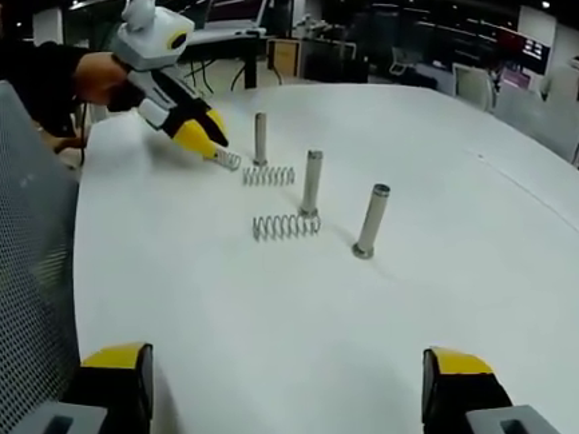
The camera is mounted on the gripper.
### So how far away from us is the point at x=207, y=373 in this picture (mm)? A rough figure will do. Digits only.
130

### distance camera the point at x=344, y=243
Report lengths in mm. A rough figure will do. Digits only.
220

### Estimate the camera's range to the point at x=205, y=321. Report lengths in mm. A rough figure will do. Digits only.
157

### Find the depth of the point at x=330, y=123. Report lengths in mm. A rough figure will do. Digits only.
454

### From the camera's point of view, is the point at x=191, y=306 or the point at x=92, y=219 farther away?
point at x=92, y=219

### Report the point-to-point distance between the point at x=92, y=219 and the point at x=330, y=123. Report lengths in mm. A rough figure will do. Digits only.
379

